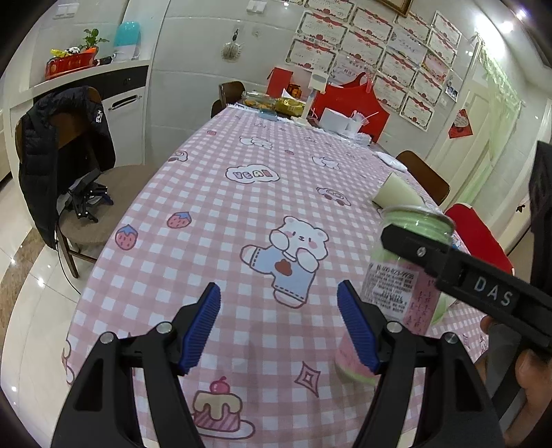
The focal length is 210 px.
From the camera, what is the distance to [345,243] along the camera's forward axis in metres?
0.296

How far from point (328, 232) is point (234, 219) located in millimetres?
133

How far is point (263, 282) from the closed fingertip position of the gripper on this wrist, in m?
0.079

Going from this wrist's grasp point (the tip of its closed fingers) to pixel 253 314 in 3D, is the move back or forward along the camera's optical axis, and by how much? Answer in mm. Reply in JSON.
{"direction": "forward", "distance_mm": 48}

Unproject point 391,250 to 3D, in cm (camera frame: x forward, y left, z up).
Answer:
(12.5, -7.4, -1.3)

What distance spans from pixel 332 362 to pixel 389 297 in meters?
0.088

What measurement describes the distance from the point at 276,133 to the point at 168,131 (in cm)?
105.4

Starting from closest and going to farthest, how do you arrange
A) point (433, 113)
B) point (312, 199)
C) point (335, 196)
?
point (312, 199), point (335, 196), point (433, 113)

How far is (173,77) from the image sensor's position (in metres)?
0.958

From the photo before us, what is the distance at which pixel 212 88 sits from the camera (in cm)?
104.5

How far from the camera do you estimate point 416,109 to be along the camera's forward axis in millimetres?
1081

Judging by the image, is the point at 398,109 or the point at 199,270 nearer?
the point at 199,270

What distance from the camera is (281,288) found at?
0.208m

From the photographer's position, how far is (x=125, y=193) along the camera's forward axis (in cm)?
63.2

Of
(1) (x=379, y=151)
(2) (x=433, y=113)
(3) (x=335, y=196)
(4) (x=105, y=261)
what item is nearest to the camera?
(4) (x=105, y=261)

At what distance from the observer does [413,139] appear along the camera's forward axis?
1239 millimetres

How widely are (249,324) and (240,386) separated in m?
0.057

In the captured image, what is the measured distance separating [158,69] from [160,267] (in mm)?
1434

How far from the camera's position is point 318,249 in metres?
0.267

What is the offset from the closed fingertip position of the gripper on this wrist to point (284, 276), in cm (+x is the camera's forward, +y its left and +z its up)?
(9.0, -0.7, -1.4)

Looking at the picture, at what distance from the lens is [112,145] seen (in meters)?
0.654

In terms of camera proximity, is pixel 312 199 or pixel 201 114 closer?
pixel 312 199

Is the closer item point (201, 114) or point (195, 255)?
point (195, 255)

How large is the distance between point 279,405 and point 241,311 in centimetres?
9.0

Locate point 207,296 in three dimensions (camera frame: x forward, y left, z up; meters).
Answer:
(0.099, 0.035, -0.033)

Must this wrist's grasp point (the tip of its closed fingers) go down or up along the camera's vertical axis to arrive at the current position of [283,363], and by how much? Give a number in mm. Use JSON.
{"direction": "down", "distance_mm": 76}

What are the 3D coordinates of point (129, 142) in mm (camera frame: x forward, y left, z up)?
(1042, 951, 564)
